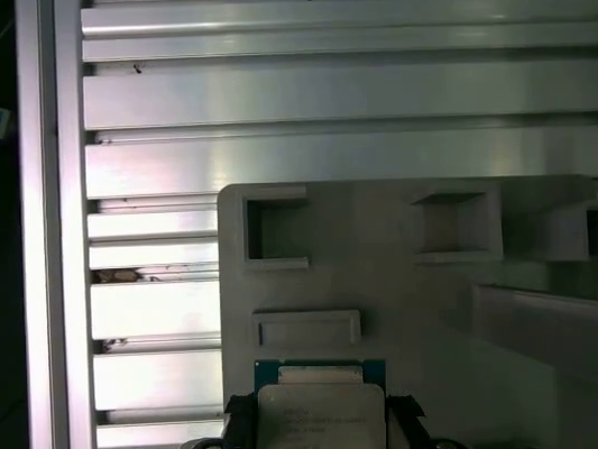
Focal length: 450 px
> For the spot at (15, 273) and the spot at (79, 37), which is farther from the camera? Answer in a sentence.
Of the spot at (15, 273) and the spot at (79, 37), the one sitting further away is the spot at (15, 273).
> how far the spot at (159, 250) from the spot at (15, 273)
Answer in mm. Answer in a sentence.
The spot at (15, 273) lies at a distance from the spot at (159, 250) of about 989 mm.
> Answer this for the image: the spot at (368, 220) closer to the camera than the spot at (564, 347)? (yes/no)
no
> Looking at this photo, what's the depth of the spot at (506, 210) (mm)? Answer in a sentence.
Looking through the camera, the spot at (506, 210) is about 253 mm away.
